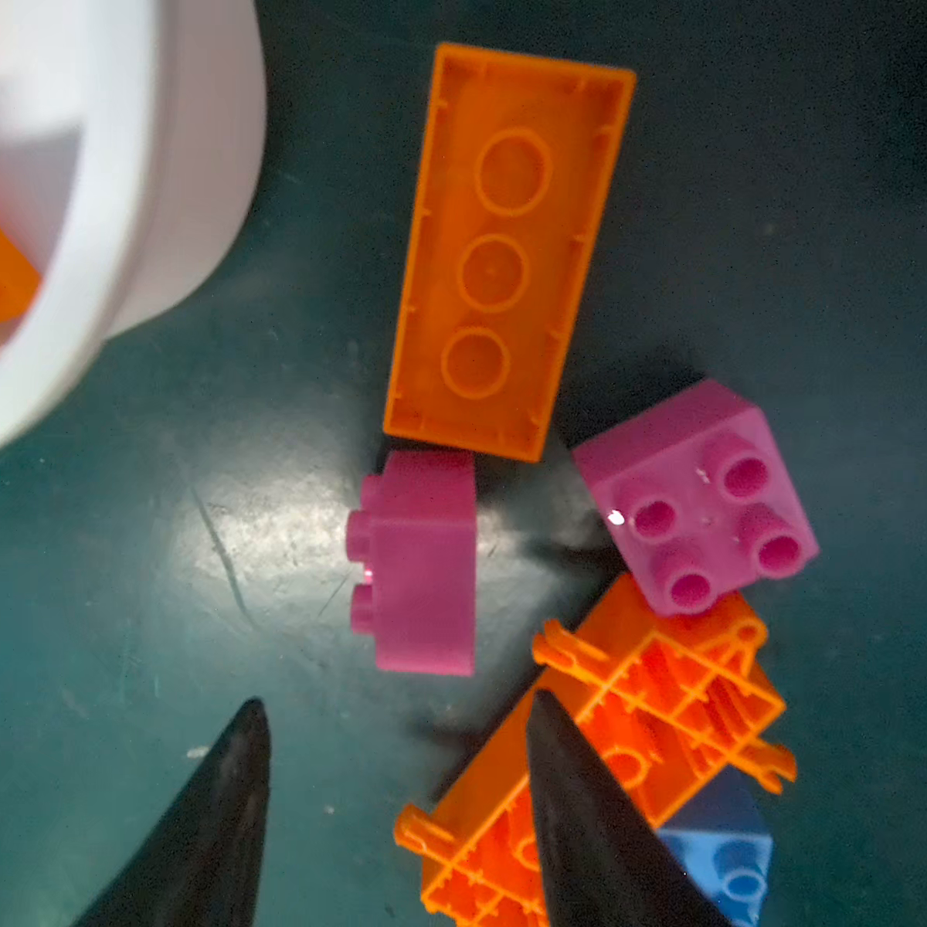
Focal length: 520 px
- EE-frame delta to the white container seen at [108, 82]: 2.3 centimeters left, 9.2 centimeters up, 0.9 centimeters back.
- fingertips to the orange lego seen at [525, 120] along approach axis: 4.0 centimeters.
- lateral correction for the pink brick seen at [685, 474]: Right.
